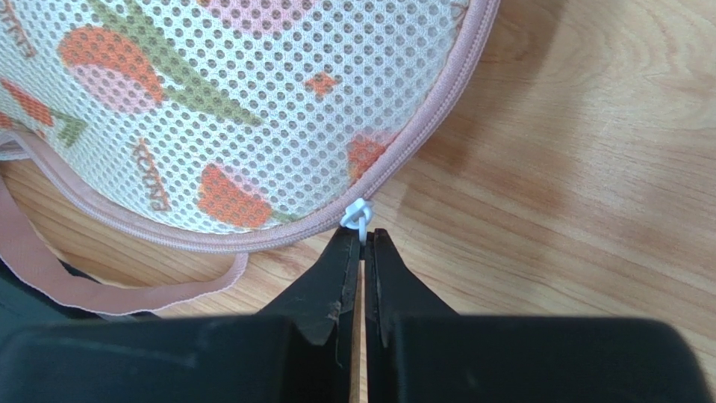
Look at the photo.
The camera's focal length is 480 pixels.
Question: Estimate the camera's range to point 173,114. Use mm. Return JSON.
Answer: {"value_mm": 125}

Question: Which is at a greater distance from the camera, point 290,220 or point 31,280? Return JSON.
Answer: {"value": "point 31,280"}

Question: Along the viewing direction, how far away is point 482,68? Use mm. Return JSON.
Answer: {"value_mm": 151}

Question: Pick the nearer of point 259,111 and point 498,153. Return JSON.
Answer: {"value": "point 259,111"}

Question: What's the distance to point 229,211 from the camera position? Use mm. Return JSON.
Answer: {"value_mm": 140}

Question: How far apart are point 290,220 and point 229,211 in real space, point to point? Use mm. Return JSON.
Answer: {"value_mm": 18}

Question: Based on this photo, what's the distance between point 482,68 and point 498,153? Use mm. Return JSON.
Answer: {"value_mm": 28}

